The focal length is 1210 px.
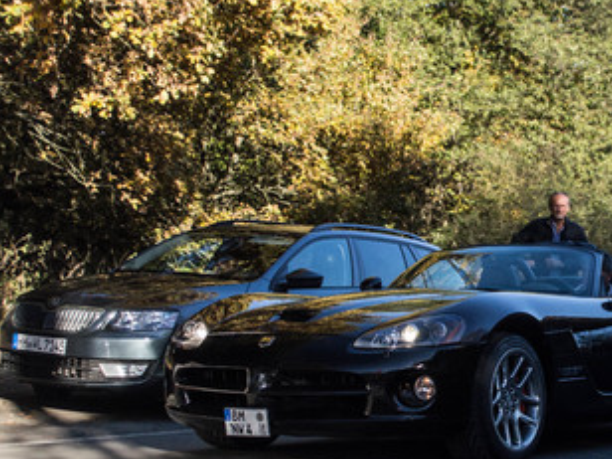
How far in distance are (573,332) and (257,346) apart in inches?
86.0

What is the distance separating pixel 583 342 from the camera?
8.04m

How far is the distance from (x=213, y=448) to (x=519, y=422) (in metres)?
2.10

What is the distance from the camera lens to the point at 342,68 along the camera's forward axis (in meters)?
21.9

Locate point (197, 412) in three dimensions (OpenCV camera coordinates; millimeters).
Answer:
(-660, 1112, 7426)

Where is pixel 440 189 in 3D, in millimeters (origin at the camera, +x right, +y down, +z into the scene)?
(2948, -876, 26631)

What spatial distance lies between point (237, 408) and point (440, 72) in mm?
23611

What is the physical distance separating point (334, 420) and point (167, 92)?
7.98m

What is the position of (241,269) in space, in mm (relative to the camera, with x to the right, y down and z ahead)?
(-578, 354, 10855)

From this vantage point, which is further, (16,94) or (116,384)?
(16,94)

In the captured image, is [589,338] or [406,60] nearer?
[589,338]

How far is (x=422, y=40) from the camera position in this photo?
3063cm

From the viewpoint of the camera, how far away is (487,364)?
714 cm

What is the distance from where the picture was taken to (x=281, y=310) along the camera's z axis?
7.65 metres

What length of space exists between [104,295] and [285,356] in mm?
3507

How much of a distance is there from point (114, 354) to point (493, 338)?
366 cm

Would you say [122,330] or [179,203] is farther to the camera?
[179,203]

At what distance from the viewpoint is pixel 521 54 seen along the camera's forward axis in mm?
32719

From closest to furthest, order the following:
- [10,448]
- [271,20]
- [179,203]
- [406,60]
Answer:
[10,448] → [271,20] → [179,203] → [406,60]

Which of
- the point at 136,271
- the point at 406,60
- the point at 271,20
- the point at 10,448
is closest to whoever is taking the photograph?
the point at 10,448

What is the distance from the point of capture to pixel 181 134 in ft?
57.9

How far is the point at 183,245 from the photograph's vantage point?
11.7 meters

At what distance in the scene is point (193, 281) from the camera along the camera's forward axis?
10.6 m
